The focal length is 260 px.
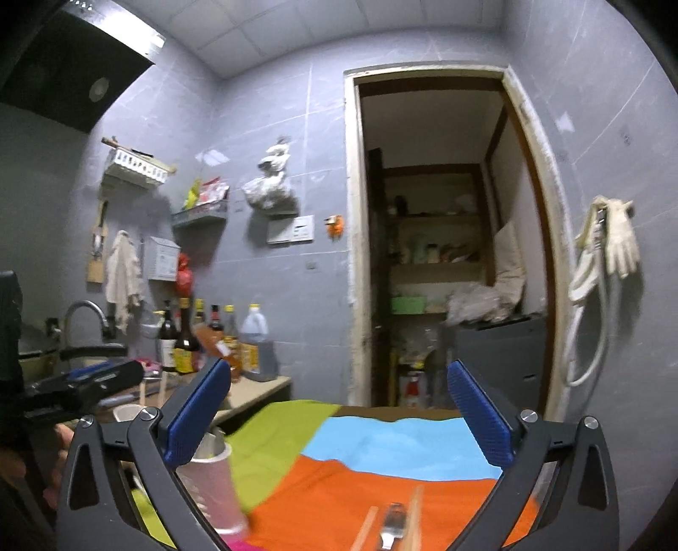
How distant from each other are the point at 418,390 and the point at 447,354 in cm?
54.3

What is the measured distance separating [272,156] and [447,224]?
1.596m

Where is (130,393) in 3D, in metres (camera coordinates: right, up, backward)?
(-0.536, -0.289, -0.473)

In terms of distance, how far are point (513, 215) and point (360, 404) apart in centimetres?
145.1

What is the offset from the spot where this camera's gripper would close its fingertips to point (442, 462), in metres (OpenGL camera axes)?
(0.163, -0.241, -0.179)

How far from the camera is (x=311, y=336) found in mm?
840

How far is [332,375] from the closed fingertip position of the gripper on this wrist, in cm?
73.4

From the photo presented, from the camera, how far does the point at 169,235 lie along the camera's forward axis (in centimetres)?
93.6

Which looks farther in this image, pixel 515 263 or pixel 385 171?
pixel 385 171

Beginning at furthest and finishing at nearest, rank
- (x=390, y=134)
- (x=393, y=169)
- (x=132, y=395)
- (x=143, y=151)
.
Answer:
(x=393, y=169), (x=390, y=134), (x=143, y=151), (x=132, y=395)

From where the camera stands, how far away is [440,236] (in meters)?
1.972

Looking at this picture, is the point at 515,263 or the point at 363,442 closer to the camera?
the point at 363,442

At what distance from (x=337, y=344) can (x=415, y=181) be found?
1.768m

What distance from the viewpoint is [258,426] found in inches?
17.36

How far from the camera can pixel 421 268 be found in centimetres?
201.0

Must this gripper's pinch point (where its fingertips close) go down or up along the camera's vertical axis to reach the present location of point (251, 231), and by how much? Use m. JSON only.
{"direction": "up", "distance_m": 0.232}

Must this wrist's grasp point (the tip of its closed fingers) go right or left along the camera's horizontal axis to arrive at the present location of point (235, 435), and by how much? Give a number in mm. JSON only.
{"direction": "left", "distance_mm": 189}

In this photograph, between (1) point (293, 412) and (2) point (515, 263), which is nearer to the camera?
(1) point (293, 412)

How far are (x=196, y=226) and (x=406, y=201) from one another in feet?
5.384

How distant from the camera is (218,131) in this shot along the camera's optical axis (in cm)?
105.7

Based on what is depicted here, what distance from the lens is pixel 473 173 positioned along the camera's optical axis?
5.940ft

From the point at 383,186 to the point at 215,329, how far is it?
4.466 feet

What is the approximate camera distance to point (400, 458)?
1.113 feet

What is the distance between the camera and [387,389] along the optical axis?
1592mm

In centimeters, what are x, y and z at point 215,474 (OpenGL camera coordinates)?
(-11.1, -17.5, -17.2)

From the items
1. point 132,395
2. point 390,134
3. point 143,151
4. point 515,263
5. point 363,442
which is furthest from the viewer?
point 390,134

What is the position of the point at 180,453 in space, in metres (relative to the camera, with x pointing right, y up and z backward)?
(-0.051, -0.056, -0.060)
